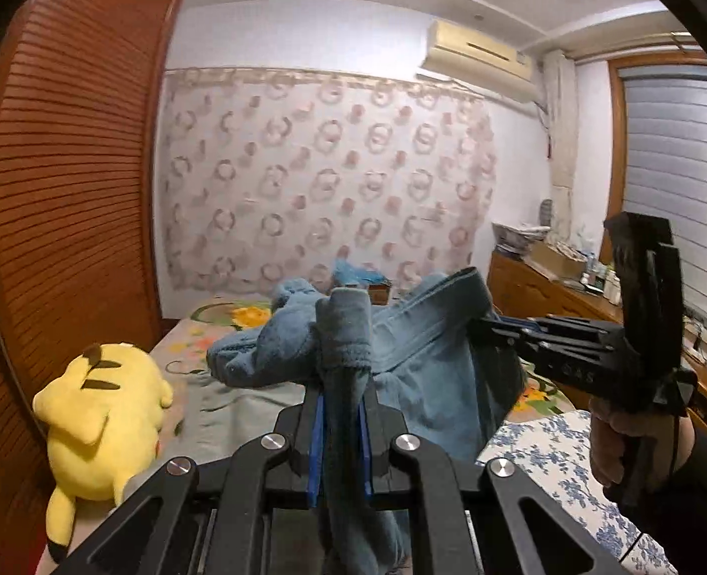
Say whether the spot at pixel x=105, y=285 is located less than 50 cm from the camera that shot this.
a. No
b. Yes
a.
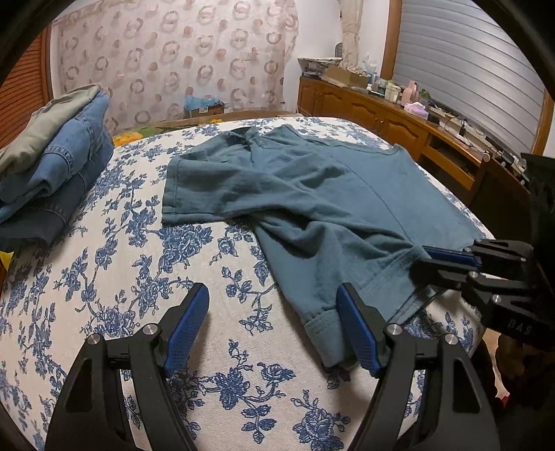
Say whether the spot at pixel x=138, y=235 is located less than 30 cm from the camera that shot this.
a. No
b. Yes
b.
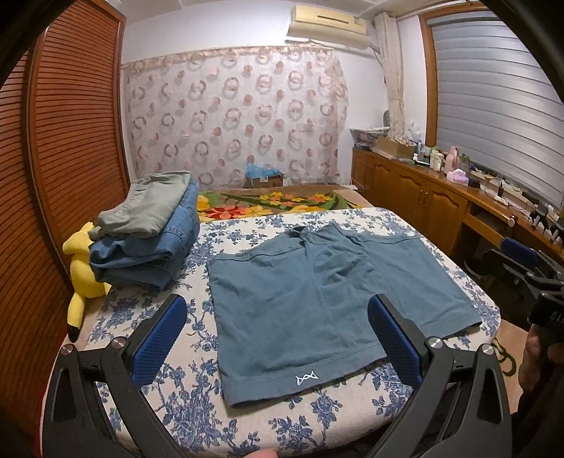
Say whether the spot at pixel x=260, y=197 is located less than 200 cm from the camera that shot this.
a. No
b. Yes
b.
